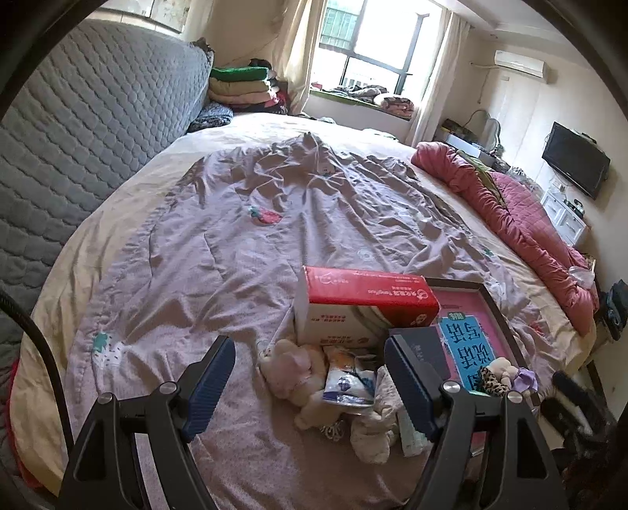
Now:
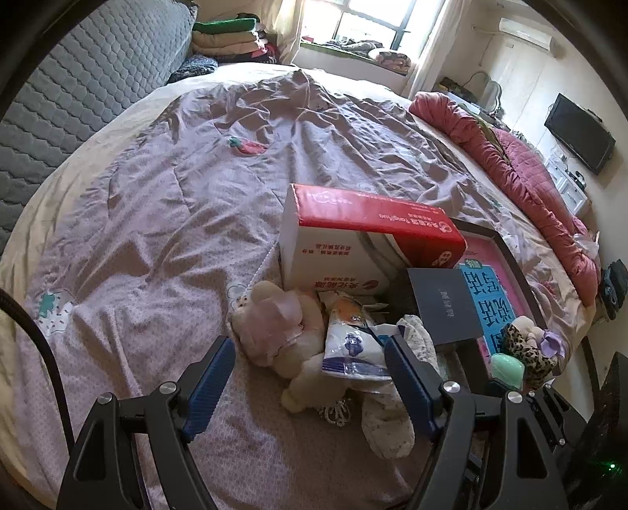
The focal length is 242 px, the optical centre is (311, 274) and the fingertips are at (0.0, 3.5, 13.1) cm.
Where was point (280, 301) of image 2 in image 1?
[295, 354]
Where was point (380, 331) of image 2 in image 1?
[364, 375]
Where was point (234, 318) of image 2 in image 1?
[262, 364]
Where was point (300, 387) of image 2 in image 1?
[307, 412]
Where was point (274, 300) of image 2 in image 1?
[290, 353]
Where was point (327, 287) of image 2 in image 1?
[329, 343]
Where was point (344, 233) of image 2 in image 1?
[340, 307]
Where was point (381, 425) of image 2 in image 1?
[363, 437]
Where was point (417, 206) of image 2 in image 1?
[400, 278]
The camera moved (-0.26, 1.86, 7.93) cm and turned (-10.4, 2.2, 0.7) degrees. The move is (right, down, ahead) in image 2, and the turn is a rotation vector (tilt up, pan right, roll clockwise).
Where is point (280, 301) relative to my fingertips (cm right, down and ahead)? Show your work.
In image 1: (295, 354)
Lens distortion: small
With the camera's turn undone = (295, 354) rotated by (10.4, -2.2, -0.7) degrees = (287, 308)
Parallax in x = 287 − 280 = 7 px, too small to triangulate
Depth by eye ≈ 16.4 cm
Right of the camera = (x − centre x) × depth ÷ focal length = (280 − 311) × 16.4 ÷ 242 = -2.1 cm
Down from the camera = (y − centre y) × depth ÷ focal length = (301 − 274) × 16.4 ÷ 242 = 1.8 cm
Offset = (right, down, depth) − fingertips = (-2.1, 1.8, 16.4) − (0.0, 3.5, 13.1) = (-2.1, -1.7, 3.3) cm
Is that point where the fingertips would close? no
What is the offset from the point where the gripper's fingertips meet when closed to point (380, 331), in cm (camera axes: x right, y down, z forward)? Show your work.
In image 1: (364, 375)
Lens distortion: small
With the camera's turn undone = (364, 375) rotated by (10.4, -2.2, -0.7) degrees = (353, 325)
Parallax in x = 353 − 380 = -27 px
Pixels from centre = 353 − 311 = 42 px
Depth = (focal length × move right − pixels from centre × move ahead) ÷ parallax = (242 × (-0.26) − 42 × 7.93) ÷ (-27) = (-62.92 − 333.06) ÷ (-27) = -395.98 ÷ (-27) = 14.7 cm
Right of the camera ≈ 4.4 cm
Down from the camera ≈ 3.6 cm
Offset = (right, down, depth) − fingertips = (4.4, 3.6, 14.7) − (0.0, 3.5, 13.1) = (4.4, 0.1, 1.6) cm
Is that point where the fingertips would close? maybe
